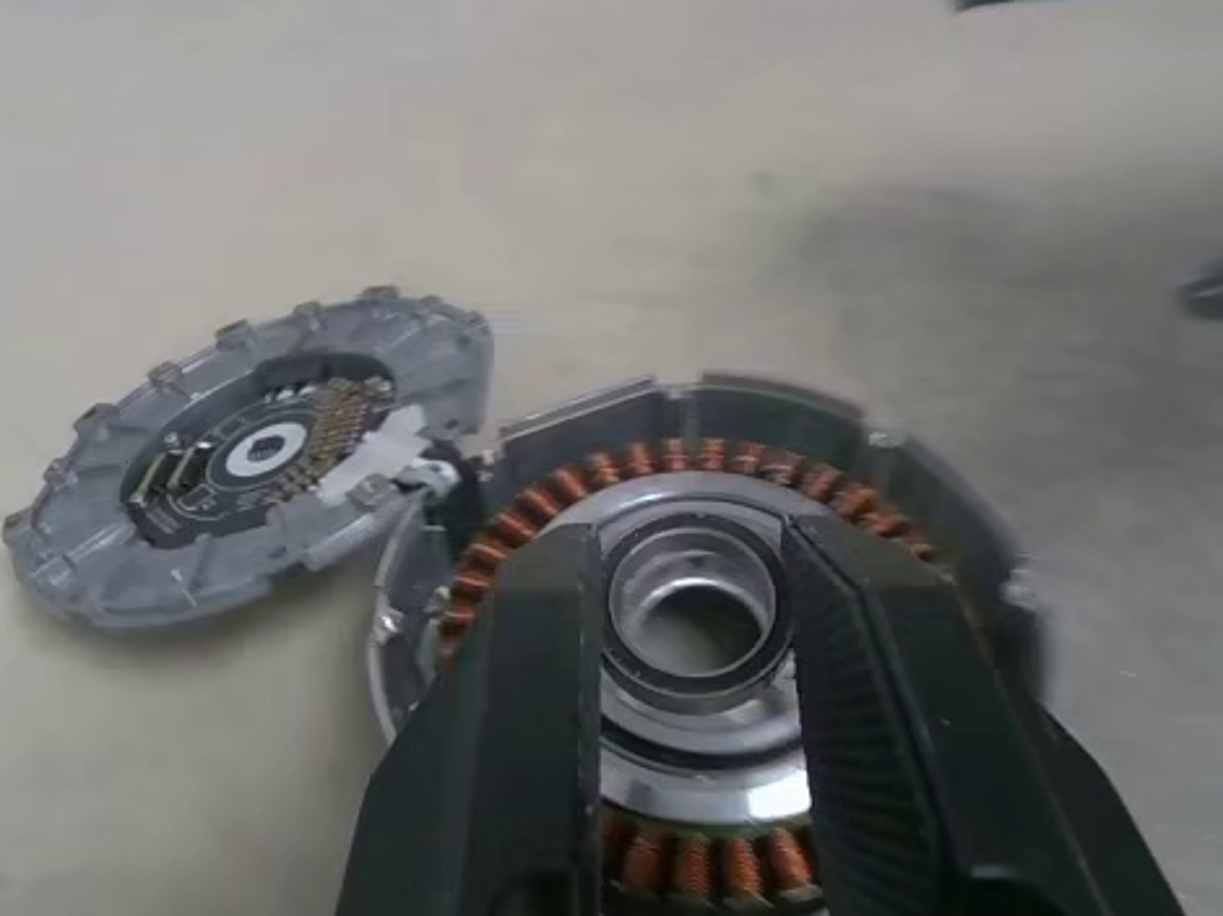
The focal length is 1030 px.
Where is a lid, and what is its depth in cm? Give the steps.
Pixel: (261, 454)
Endpoints: (20, 574), (490, 339)
Size in pixels = sqrt((490 - 20)^2 + (574 - 339)^2) = 525 px
Real size: about 8.9 cm
Depth = focal length * real size / size in pixels = 1030 * 8.9 / 525 = 17.5 cm
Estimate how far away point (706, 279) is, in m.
0.227
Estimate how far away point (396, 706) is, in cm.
13.7
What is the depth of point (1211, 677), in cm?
15.4
